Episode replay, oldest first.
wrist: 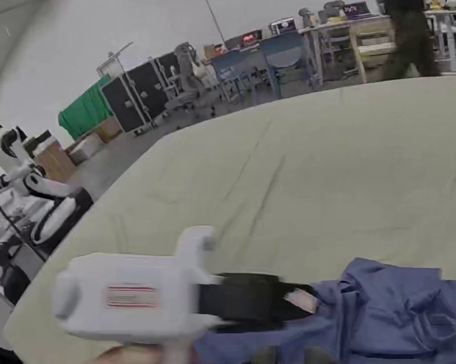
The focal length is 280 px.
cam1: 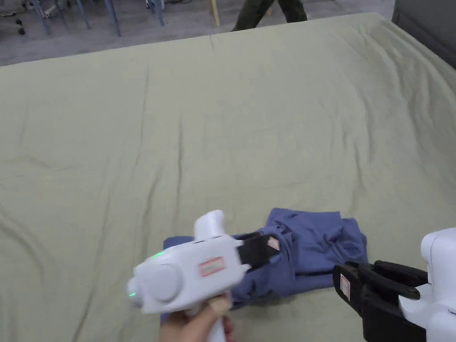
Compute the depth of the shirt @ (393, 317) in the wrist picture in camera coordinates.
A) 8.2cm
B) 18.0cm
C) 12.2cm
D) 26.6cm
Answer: D
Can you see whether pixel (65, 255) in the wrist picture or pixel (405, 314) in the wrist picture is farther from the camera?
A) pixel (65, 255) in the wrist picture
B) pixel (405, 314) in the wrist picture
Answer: A
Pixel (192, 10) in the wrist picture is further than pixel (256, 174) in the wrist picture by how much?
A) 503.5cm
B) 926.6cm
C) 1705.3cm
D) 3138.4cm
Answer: A
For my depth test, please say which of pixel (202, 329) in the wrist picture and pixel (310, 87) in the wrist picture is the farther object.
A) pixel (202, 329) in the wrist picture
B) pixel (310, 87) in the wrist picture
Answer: B
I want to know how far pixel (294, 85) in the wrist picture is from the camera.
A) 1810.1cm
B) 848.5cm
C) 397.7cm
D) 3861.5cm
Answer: C
